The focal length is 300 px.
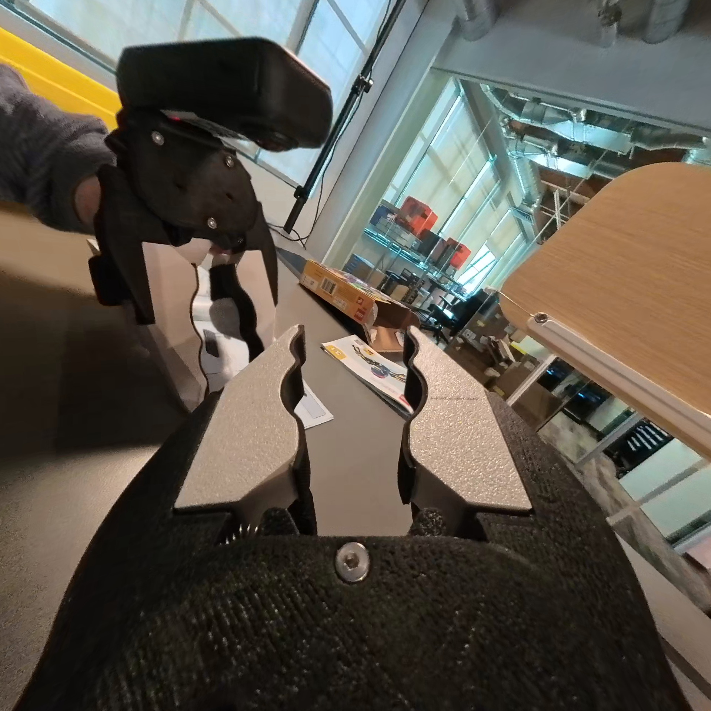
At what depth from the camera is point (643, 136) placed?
2.608 metres

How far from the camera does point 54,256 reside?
234mm

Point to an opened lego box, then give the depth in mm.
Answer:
(338, 292), 482 mm

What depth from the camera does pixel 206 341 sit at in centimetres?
23.6

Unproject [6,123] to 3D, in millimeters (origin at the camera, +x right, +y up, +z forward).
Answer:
(-187, 125, 160)

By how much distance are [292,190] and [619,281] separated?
11.655ft

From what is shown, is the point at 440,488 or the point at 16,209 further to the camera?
the point at 16,209

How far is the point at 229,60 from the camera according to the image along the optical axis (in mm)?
111

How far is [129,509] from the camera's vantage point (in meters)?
0.062

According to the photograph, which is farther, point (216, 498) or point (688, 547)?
point (688, 547)

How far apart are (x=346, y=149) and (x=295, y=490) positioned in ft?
12.930

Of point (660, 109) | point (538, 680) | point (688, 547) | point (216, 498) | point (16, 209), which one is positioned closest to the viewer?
point (538, 680)

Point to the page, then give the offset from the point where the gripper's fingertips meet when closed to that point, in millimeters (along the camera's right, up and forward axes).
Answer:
[315,411], offset (-34, -62, 101)

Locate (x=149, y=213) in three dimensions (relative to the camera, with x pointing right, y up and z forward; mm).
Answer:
(-103, 71, 149)

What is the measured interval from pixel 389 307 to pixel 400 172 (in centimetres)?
426.5

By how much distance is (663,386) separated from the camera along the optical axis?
25.9 cm

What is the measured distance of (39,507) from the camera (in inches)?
4.50

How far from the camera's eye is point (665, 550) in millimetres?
2604

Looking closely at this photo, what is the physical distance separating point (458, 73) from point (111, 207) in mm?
3916

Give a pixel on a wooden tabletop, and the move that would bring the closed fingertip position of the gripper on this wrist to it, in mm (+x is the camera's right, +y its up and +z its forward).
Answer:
[615,269], offset (273, 77, 160)
